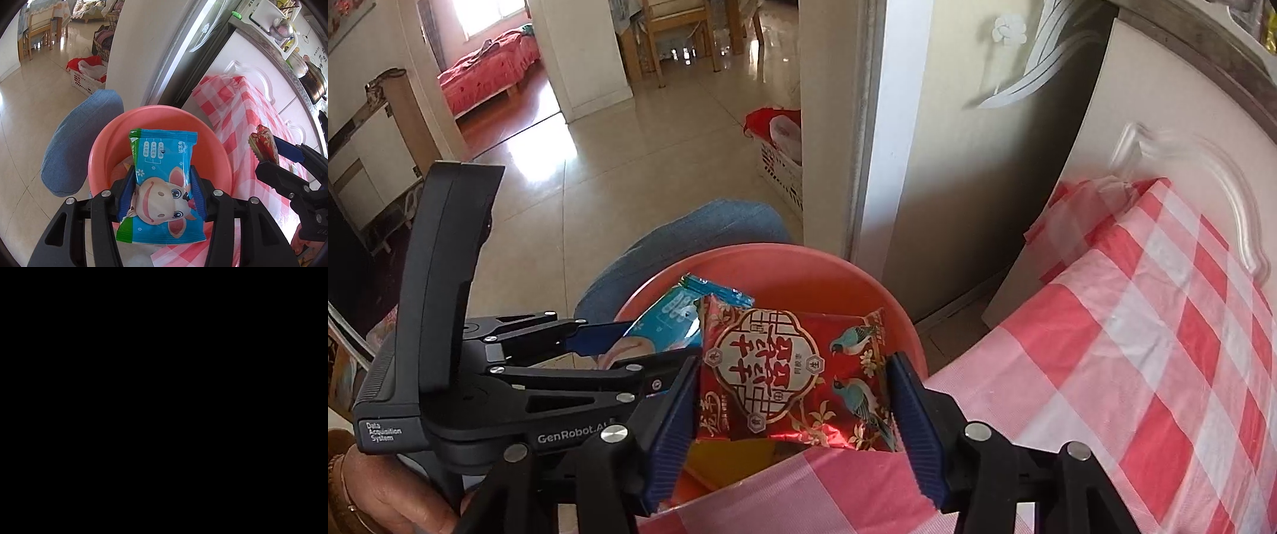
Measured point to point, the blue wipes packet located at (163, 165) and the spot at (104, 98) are 18.4 centimeters apart.
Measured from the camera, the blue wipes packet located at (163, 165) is 11.2 centimeters away.
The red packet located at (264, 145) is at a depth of 7.4 centimeters.
